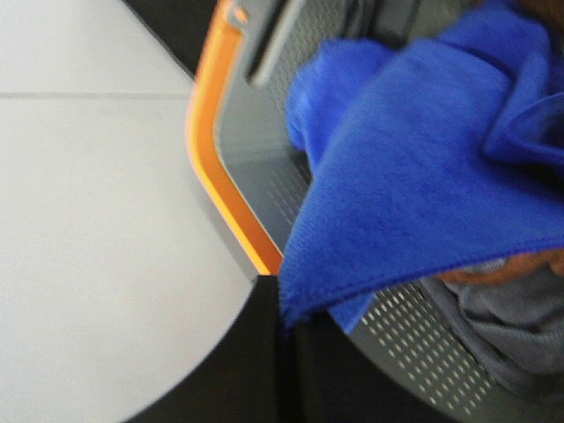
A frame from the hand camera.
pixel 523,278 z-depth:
346 mm
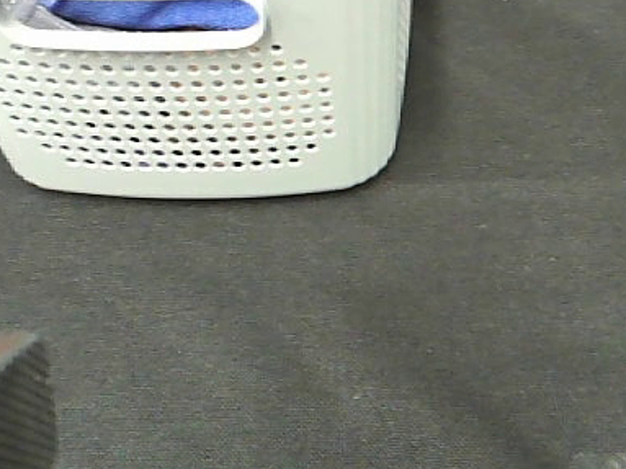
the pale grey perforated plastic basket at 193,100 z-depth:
418 mm
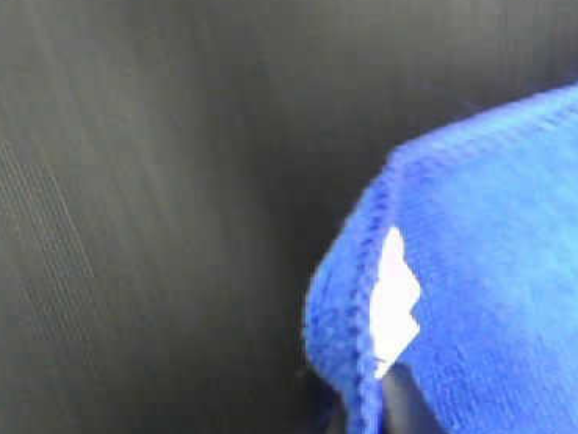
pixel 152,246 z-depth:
189 mm
